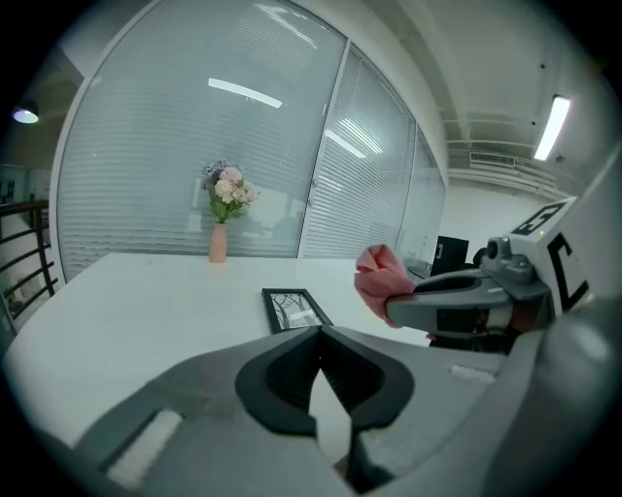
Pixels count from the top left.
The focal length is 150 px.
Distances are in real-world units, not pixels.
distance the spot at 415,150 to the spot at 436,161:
100 cm
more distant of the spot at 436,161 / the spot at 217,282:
the spot at 436,161
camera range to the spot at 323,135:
59 cm
